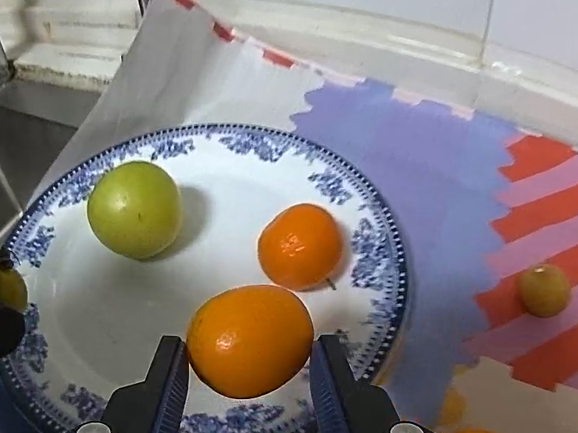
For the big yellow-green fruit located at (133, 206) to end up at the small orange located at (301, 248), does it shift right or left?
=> Right.
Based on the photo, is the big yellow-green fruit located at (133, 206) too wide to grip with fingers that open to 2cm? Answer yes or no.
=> Yes.
